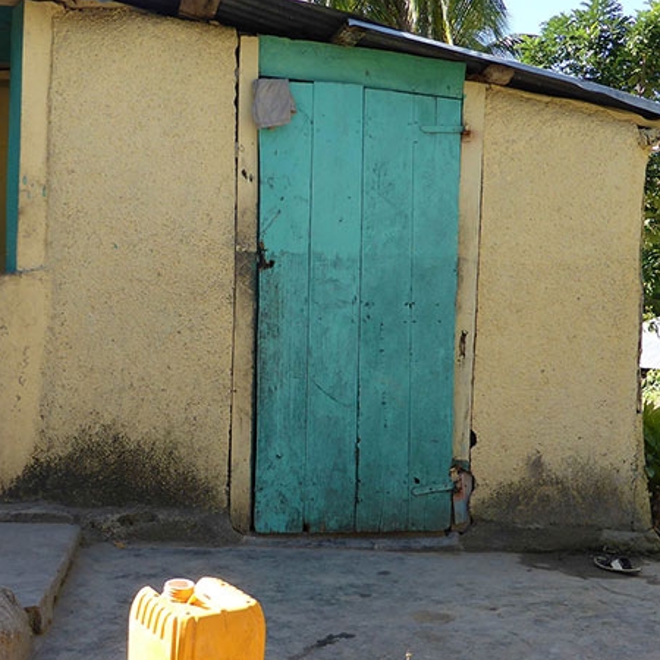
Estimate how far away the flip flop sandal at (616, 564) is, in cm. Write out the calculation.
Endpoints: (592, 561), (640, 568)
Real size: about 25.0 cm
Apparent size = sqrt((640 - 592)^2 + (568 - 561)^2) = 49 px
Focal length: about 810 px
Depth = focal length * real size / apparent size = 810 * 25.0 / 49 = 413.3 cm
